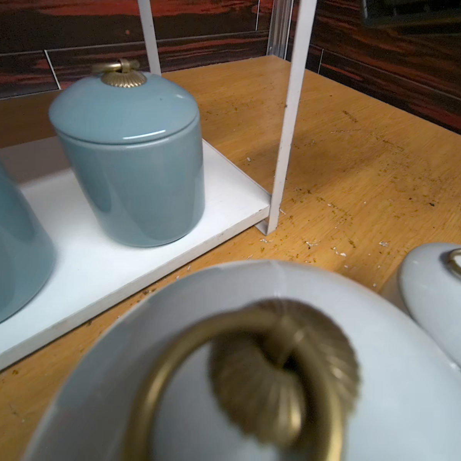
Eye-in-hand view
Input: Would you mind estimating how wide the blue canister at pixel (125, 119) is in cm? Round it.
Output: 7 cm.
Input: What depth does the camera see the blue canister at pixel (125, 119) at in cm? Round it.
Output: 12 cm.
